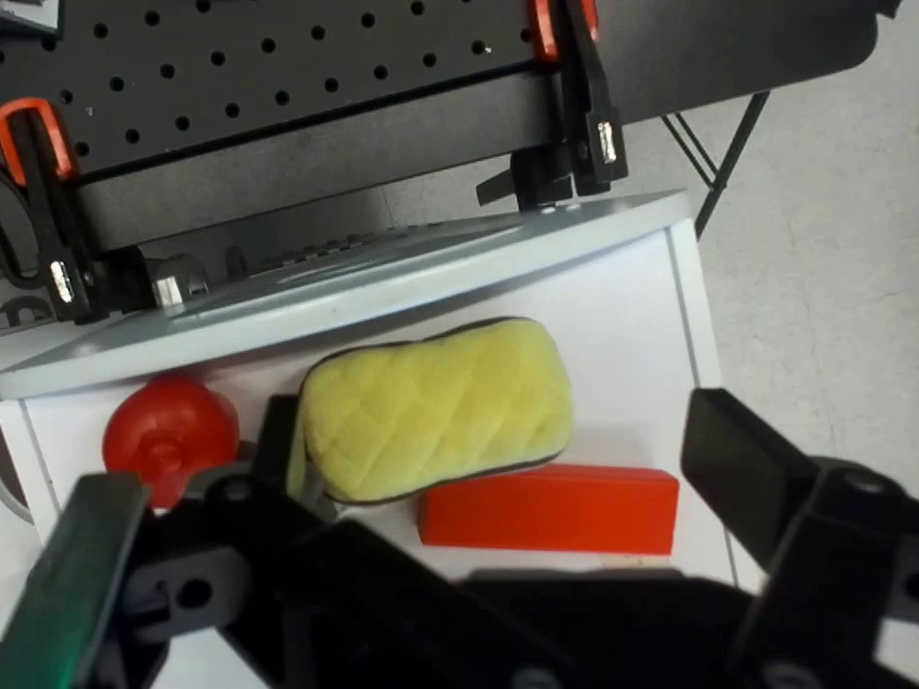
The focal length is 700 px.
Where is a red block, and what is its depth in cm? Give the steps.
Location: (551, 513)
Endpoints: (417, 502), (676, 512)
Apparent span = √((676 - 417)² + (512 - 502)²) = 259 px
Physical span ≈ 9.3 cm
Depth = focal length · physical span / apparent span = 700 · 9.3 / 259 = 25.1 cm
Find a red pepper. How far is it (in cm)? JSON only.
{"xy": [167, 431], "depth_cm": 20.8}
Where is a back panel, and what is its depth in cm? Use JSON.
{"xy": [352, 300], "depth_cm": 20.1}
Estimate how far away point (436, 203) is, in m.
1.017
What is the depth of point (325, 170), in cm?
37.3
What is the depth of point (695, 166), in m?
1.081
